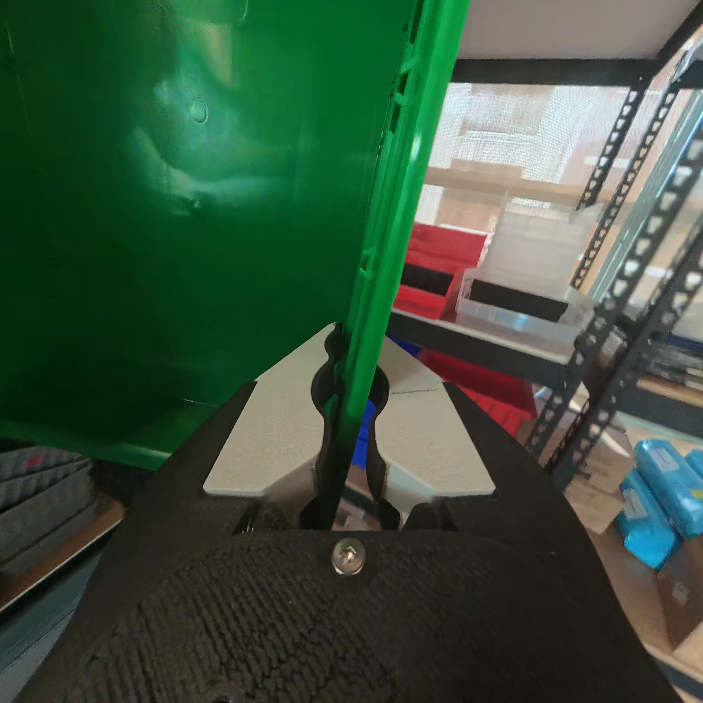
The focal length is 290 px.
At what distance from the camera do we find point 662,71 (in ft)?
2.458

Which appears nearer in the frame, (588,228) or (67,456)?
(588,228)

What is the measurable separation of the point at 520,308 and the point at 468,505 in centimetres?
69.7

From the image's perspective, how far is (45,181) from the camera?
0.158m

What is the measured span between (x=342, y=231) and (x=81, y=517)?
4.824 ft

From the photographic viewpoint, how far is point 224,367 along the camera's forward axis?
0.632ft

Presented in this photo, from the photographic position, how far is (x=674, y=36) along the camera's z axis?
65.2 centimetres

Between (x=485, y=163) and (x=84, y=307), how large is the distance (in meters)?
1.206

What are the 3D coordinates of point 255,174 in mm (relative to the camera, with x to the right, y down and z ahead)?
(-51, -94, 156)

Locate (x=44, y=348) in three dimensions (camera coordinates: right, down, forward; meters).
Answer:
(-0.187, -0.002, 0.180)

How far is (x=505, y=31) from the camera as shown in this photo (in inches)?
29.14

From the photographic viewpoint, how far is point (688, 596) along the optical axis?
2.068ft

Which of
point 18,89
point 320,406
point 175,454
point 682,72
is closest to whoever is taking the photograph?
point 175,454

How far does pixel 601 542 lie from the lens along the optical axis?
2.677ft

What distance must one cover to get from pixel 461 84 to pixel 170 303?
4.099ft

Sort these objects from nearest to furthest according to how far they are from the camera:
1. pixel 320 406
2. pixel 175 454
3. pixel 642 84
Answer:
pixel 175 454, pixel 320 406, pixel 642 84

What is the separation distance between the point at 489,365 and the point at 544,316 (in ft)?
0.640

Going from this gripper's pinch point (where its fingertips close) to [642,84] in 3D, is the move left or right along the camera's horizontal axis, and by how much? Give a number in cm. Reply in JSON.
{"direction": "right", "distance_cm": 76.0}

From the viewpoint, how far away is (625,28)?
2.156ft

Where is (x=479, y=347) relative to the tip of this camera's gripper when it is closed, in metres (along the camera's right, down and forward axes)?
(0.249, 0.005, 0.418)

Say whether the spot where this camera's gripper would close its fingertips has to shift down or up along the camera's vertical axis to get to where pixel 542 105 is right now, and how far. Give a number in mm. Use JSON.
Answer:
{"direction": "up", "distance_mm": 737}

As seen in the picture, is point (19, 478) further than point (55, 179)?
Yes

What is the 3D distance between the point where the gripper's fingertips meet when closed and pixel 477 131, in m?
1.192

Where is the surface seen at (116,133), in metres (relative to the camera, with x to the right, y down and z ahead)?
(-0.122, -0.113, 0.153)

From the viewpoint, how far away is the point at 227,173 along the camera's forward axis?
15.7 centimetres

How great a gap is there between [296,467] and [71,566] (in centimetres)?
154.7

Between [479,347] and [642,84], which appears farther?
[642,84]
